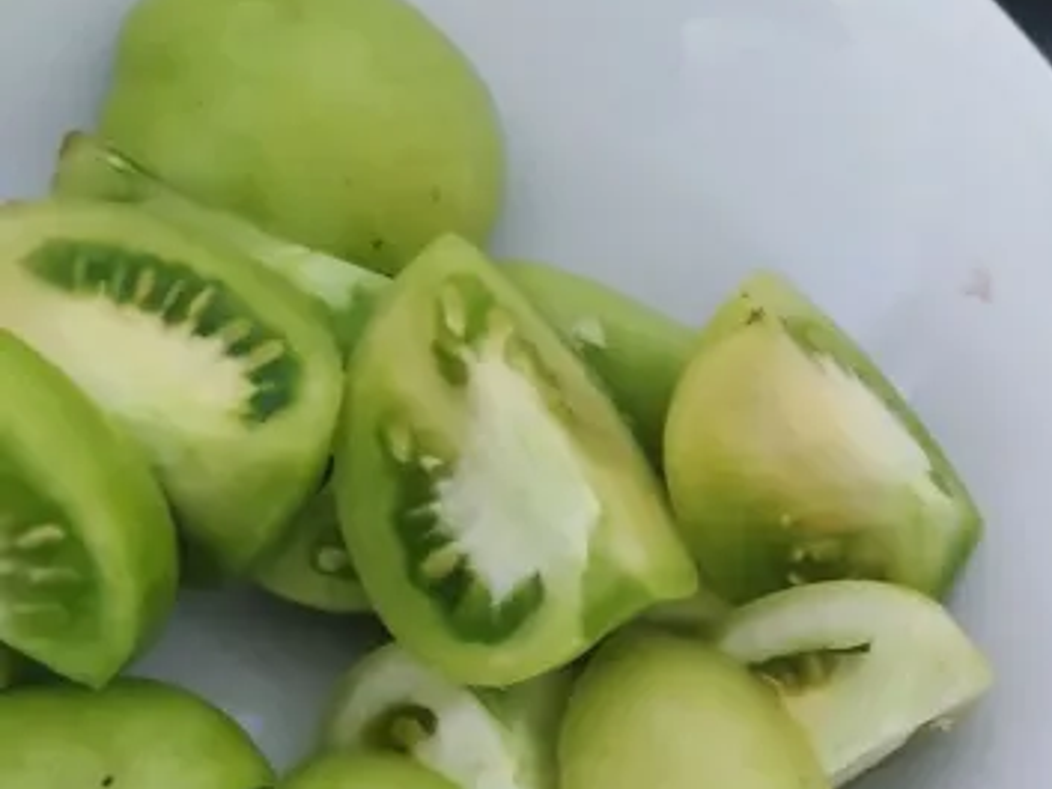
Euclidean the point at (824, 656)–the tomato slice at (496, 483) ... 1.5 inches
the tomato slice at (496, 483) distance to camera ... 13.8 inches
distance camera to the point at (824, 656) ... 14.1 inches
